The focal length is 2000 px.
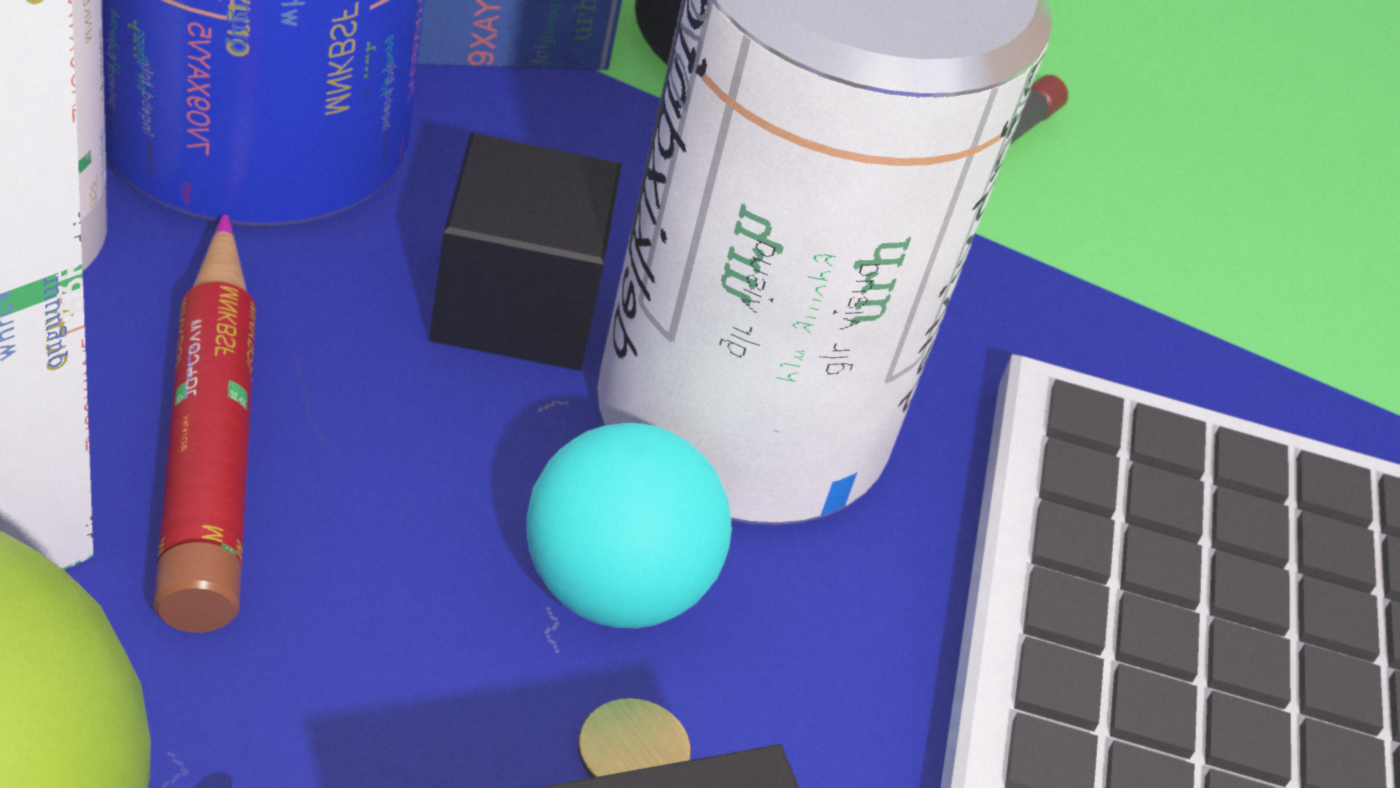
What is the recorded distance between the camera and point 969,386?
0.465 metres

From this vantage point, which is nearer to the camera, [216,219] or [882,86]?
[882,86]

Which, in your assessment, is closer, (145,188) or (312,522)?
(312,522)

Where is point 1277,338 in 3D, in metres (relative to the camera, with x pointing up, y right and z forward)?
(0.014, 0.145, 0.500)

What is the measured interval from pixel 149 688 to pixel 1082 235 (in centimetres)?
26.6

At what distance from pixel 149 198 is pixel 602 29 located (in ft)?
0.409

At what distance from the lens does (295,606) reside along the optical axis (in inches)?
15.15

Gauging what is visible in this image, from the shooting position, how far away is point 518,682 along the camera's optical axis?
38.3 centimetres

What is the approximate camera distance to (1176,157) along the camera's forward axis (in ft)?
1.790

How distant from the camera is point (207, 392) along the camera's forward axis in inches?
15.66

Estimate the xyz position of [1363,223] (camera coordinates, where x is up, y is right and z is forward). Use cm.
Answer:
(4.6, 18.0, 54.1)

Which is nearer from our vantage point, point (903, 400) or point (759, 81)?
point (759, 81)

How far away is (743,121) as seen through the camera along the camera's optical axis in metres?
0.351

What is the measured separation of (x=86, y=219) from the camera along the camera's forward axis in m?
0.428

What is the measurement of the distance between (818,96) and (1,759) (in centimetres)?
16.7

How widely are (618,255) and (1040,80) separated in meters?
0.140

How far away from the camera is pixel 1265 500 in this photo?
432 millimetres
